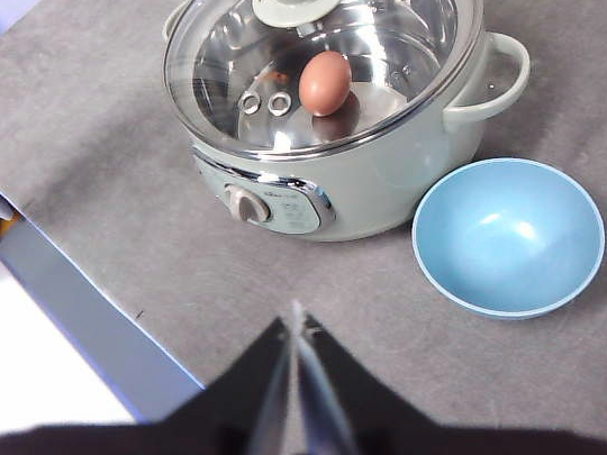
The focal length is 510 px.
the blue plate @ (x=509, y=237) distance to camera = 0.387 metres
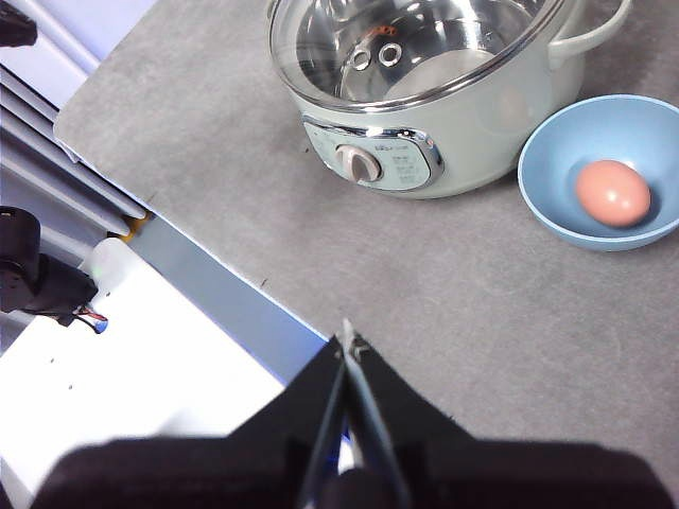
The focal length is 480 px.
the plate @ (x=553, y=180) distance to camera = 0.378 metres
